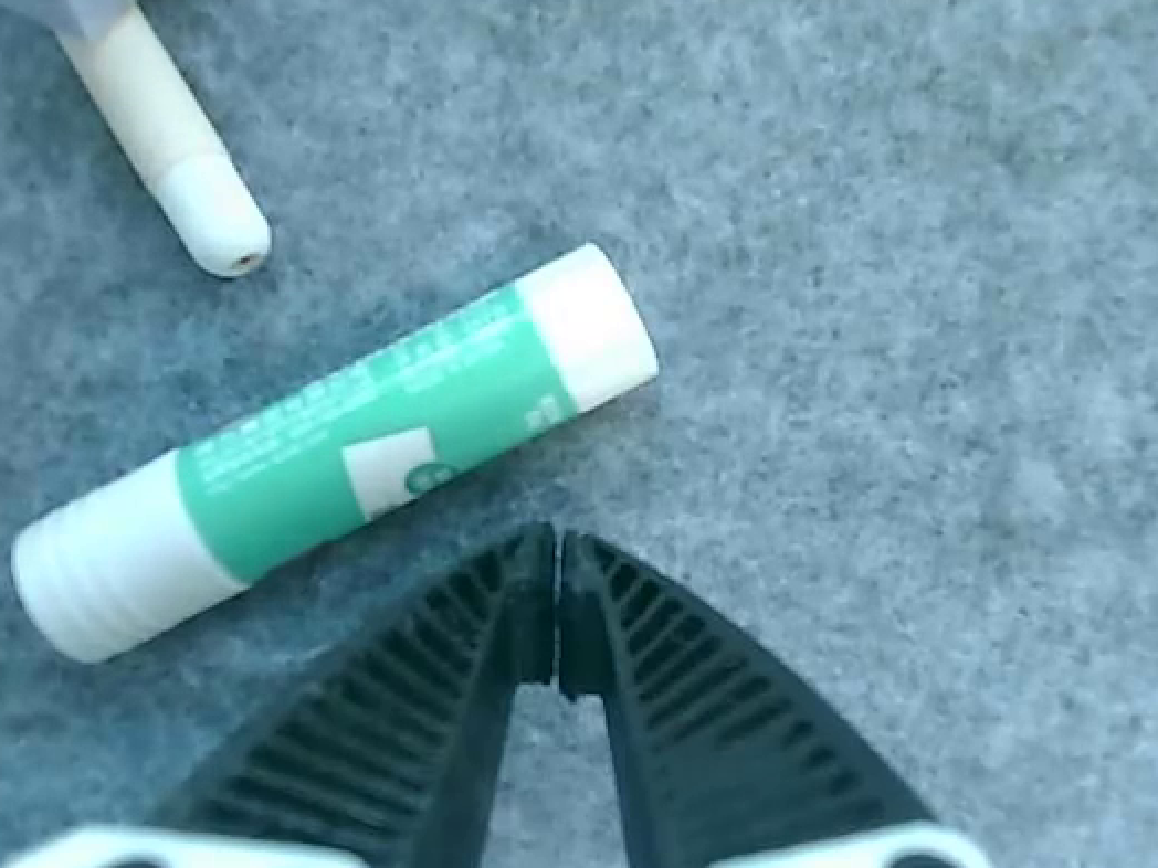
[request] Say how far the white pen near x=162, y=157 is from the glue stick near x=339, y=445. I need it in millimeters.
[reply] I get 50 mm.
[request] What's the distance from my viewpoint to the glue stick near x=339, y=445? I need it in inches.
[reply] Roughly 4.8 in from the viewpoint.
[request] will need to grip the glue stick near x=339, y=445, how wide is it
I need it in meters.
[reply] 0.019 m wide.
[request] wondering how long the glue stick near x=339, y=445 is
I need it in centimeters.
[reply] About 8.1 cm, I think.
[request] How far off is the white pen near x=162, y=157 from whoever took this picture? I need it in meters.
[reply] The camera is 0.138 m from the white pen near x=162, y=157.
